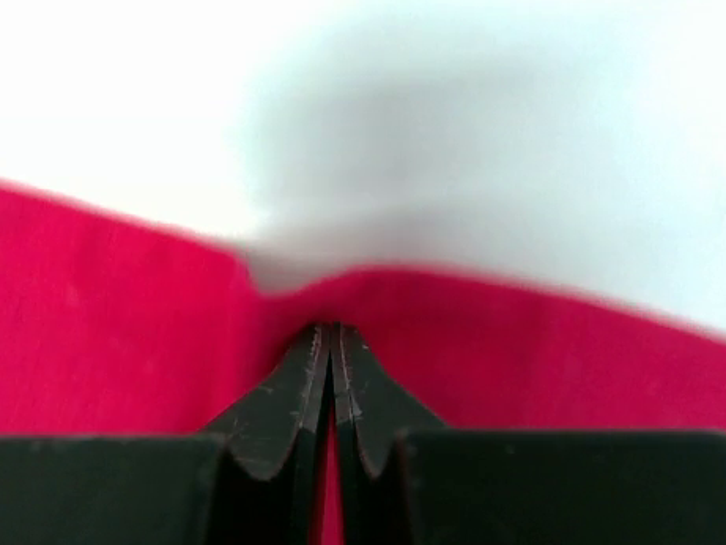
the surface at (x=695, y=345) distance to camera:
171 mm
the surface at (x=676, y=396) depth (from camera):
166 mm
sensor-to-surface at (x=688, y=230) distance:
175 mm
